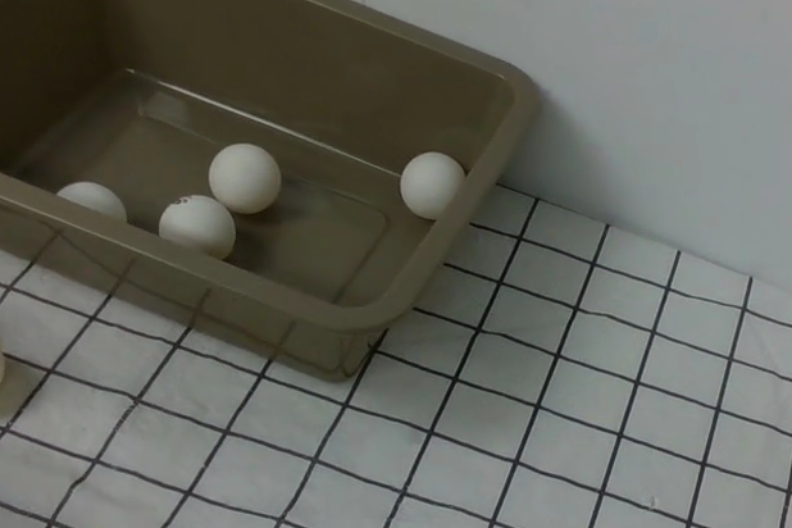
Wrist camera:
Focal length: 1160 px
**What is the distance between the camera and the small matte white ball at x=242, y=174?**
Around 25.9 in.

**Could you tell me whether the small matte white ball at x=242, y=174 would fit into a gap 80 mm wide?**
Yep.

